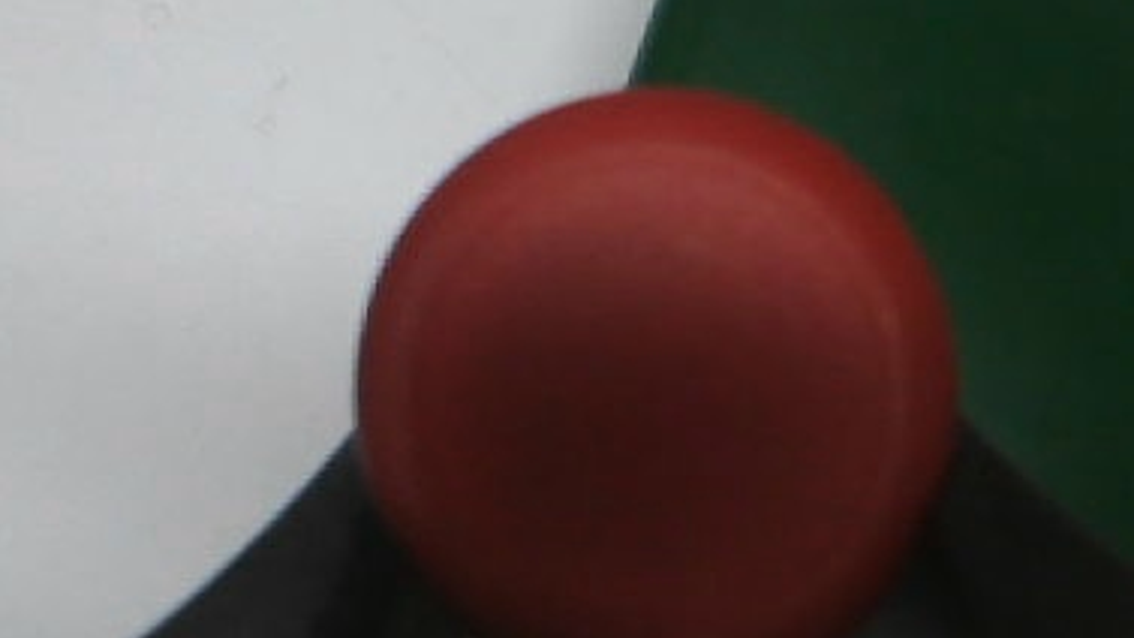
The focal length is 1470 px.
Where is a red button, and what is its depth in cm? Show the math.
Location: (660, 383)
Edge pixels: (388, 259), (915, 522)
Span in the image = sqrt((915 - 388)^2 + (522 - 259)^2) = 589 px
Actual span ≈ 3.8 cm
Depth = focal length * actual span / span in the image = 1470 * 3.8 / 589 = 9.5 cm
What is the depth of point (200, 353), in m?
0.30
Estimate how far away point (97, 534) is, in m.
0.29
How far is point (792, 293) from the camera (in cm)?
9.3
